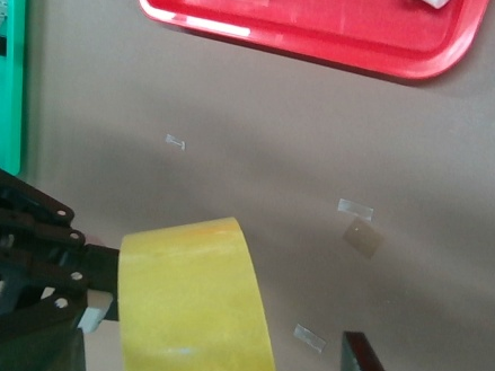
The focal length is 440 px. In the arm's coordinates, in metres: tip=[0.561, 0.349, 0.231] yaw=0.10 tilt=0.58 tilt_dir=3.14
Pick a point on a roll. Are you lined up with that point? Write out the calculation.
Roll: at (204, 344)
Spot straight below the gripper: (217, 341)
Offset right in the image ~ -0.003 m
Offset up in the image ~ -0.001 m
Image right, in the arm's axes = (cos(yaw), sin(yaw)) = (cos(0.10), sin(0.10)) = (0.995, 0.100)
Image up, in the arm's axes = (-sin(yaw), cos(yaw)) = (-0.100, 0.995)
Move = offset right * image right + offset up * image up = -0.003 * (0.995, 0.100) + (-0.001) * (-0.100, 0.995) = (-0.003, -0.001) m
New position = tip + move = (0.561, 0.349) + (-0.003, -0.001) = (0.558, 0.348) m
Length of the move = sqrt((-0.003)**2 + (-0.001)**2) = 0.003 m
Lined up (within 0.02 m)? 0.003 < 0.02, so yes
